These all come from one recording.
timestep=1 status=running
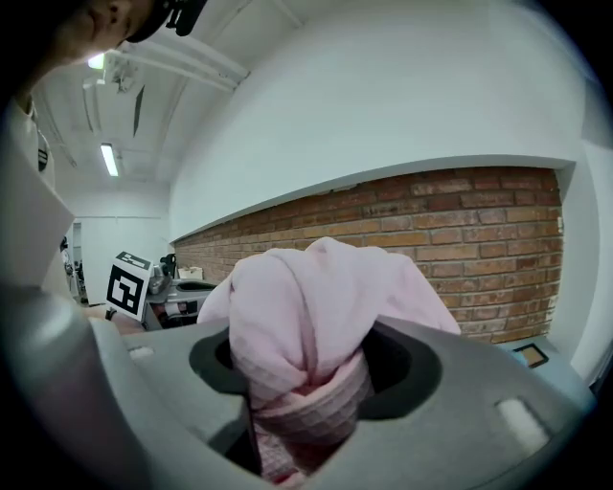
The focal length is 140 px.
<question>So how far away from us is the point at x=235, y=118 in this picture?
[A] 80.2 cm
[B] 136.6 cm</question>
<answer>[A] 80.2 cm</answer>
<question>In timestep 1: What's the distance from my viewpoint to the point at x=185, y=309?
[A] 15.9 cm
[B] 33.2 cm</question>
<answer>[A] 15.9 cm</answer>
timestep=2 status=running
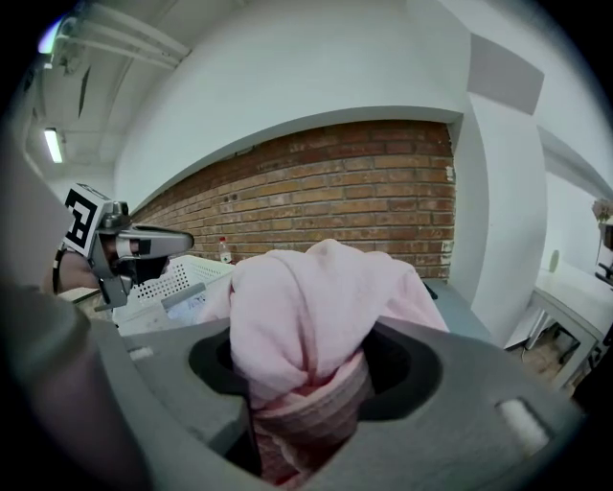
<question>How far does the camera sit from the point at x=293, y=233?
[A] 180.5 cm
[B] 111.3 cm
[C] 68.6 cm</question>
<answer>[C] 68.6 cm</answer>
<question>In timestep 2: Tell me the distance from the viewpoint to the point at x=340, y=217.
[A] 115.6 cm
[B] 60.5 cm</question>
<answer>[B] 60.5 cm</answer>
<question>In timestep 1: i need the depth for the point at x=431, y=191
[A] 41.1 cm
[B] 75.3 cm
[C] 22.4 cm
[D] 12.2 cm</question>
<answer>[A] 41.1 cm</answer>
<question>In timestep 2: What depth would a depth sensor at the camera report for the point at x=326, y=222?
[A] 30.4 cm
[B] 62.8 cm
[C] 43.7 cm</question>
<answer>[B] 62.8 cm</answer>
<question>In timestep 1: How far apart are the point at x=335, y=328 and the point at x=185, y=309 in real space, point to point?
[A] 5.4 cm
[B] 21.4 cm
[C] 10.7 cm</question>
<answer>[B] 21.4 cm</answer>
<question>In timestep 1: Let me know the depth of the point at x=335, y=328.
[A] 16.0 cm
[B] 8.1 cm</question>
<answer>[B] 8.1 cm</answer>
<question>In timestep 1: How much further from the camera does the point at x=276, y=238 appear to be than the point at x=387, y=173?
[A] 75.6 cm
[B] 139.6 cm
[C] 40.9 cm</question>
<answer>[C] 40.9 cm</answer>
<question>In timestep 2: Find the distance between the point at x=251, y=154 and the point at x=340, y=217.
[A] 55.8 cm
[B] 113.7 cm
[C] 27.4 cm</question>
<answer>[A] 55.8 cm</answer>
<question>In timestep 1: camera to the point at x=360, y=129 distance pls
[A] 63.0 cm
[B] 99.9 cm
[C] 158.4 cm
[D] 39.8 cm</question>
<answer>[D] 39.8 cm</answer>
